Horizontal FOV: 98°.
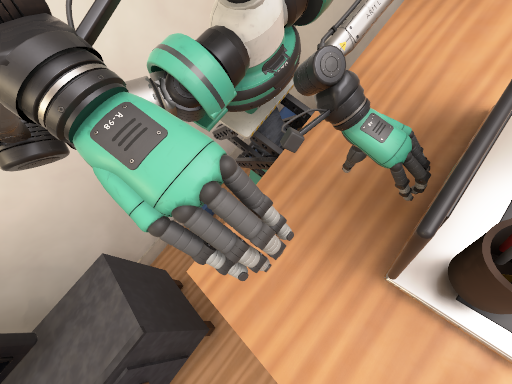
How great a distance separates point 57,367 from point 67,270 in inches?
21.16

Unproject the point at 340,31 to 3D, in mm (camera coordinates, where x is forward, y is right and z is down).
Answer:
(304, 116, -220)

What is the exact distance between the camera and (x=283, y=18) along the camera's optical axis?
0.51m

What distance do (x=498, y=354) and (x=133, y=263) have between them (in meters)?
1.28

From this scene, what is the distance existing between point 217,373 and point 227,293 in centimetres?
89.8

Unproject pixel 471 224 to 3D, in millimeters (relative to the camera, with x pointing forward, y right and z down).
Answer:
(391, 380, 57)

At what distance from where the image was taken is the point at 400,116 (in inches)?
22.27

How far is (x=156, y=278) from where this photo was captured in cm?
117.0

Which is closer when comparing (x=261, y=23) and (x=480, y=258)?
(x=480, y=258)

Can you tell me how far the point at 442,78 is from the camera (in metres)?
0.57

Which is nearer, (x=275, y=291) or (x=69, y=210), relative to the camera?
(x=275, y=291)

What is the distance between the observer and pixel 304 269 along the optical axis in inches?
18.75

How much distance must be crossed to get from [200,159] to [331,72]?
0.778ft

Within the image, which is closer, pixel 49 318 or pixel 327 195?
pixel 327 195

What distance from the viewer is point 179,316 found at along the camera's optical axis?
3.285 feet

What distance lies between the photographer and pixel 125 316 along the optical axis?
31.86 inches

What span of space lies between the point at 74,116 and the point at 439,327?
0.53 meters

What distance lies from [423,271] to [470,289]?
7.8 cm

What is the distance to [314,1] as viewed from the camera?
543 millimetres

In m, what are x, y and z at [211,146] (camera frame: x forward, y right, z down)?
(0.149, -0.030, -0.030)

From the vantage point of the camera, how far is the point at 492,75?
1.728 ft

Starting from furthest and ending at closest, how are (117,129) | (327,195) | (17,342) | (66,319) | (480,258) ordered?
1. (66,319)
2. (17,342)
3. (327,195)
4. (480,258)
5. (117,129)

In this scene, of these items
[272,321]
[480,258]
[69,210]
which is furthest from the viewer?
[69,210]
